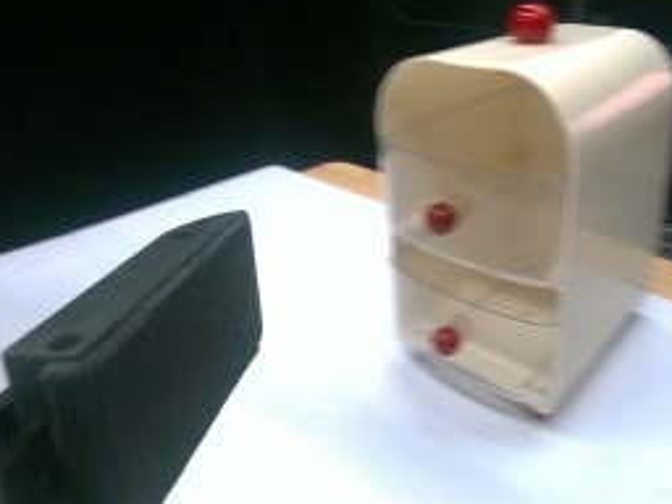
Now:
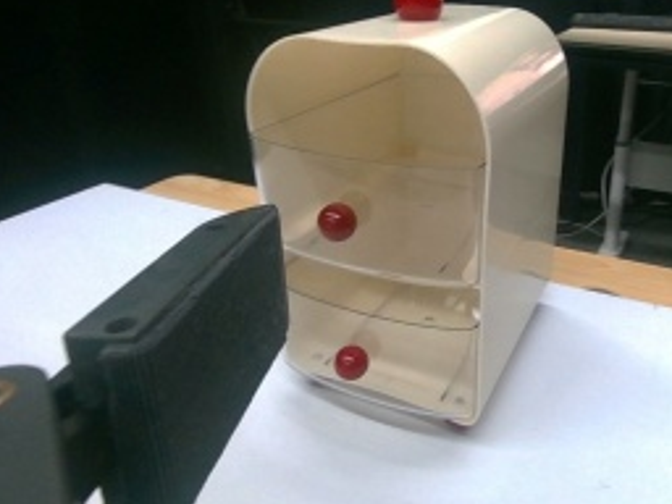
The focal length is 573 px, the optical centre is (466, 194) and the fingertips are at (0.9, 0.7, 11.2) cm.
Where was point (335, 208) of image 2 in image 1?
[441, 206]
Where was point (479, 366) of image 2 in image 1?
[558, 360]
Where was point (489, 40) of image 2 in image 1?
[591, 65]
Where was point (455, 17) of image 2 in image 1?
[568, 39]
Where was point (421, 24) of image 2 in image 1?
[531, 48]
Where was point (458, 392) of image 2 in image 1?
[541, 382]
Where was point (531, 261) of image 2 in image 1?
[630, 271]
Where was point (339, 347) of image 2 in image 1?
[438, 327]
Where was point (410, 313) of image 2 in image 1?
[508, 306]
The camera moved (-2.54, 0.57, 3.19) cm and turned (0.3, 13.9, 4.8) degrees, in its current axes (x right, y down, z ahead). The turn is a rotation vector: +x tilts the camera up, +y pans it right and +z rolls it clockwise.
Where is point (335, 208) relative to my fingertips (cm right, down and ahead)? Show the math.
In image 1: (441, 206)
Lens distortion: small
Corrected for the turn = (441, 206) rotated by (-0.3, -13.9, -4.8) degrees = (299, 218)
Disparity in x = 299 - 335 = -36 px
Pixels from centre = 299 - 466 = -167 px
Depth = (focal length × move right - pixels from centre × move ahead) / disparity = (573 × (-2.54) - (-167) × 3.19) / (-36) = (-1455.42 - (-532.73)) / (-36) = -922.69 / (-36) = 25.6 cm
Right of the camera = (x - centre x) × depth / focal length = (335 - 466) × 25.6 / 573 = -5.9 cm
Down from the camera = (y - centre y) × depth / focal length = (208 - 194) × 25.6 / 573 = 0.6 cm
Offset = (right, down, depth) - fingertips = (-5.9, 0.6, 25.6) - (0.9, 0.7, 11.2) = (-6.8, -0.1, 14.4) cm
Between the fingers? no
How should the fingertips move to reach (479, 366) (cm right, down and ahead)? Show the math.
In image 1: (558, 360)
Lens distortion: small
Corrected for the turn = (558, 360) rotated by (-0.3, -13.9, -4.8) degrees = (432, 359)
Disparity in x = 432 - 479 = -47 px
Pixels from centre = 432 - 466 = -34 px
Depth = (focal length × move right - pixels from centre × move ahead) / disparity = (573 × (-2.54) - (-34) × 3.19) / (-47) = (-1455.42 - (-108.46)) / (-47) = -1346.96 / (-47) = 28.7 cm
Right of the camera = (x - centre x) × depth / focal length = (479 - 466) × 28.7 / 573 = 0.7 cm
Down from the camera = (y - centre y) × depth / focal length = (366 - 194) × 28.7 / 573 = 8.6 cm
Offset = (right, down, depth) - fingertips = (0.7, 8.6, 28.7) - (0.9, 0.7, 11.2) = (-0.2, 7.9, 17.5) cm
Between the fingers? no
